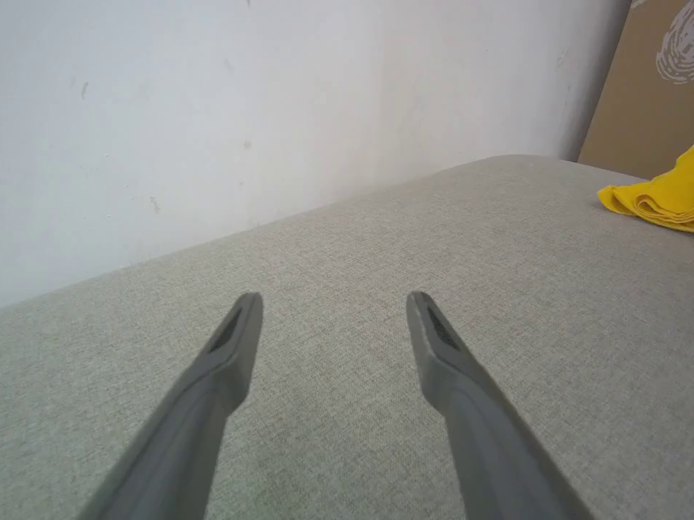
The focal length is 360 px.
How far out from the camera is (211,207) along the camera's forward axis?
0.453 m

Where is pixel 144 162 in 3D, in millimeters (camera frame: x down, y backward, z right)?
(-107, -385, -222)

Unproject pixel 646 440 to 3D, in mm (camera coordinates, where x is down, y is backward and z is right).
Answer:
(76, -146, 125)

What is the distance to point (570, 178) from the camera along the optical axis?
0.414 metres

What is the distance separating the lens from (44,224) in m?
0.356

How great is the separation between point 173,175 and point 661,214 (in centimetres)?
49.2

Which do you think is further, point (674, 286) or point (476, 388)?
point (674, 286)

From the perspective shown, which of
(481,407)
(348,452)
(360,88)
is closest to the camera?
(481,407)

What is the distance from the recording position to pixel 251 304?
3.68 inches

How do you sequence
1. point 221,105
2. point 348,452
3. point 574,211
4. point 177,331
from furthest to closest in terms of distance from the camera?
point 221,105
point 574,211
point 177,331
point 348,452

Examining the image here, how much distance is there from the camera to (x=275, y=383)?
175 millimetres

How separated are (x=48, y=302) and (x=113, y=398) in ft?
0.434

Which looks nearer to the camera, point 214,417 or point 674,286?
point 214,417

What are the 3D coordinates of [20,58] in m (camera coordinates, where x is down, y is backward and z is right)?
(-0.175, -0.290, -0.283)

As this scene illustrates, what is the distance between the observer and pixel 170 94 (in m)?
0.371

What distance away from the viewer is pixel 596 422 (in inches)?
6.00

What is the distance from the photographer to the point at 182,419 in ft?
0.204

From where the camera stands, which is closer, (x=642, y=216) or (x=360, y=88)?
(x=642, y=216)

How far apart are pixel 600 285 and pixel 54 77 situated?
0.476 metres

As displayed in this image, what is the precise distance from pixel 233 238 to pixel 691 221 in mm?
391

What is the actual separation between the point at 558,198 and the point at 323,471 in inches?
13.64

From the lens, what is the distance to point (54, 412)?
0.168 meters

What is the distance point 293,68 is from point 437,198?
245 mm
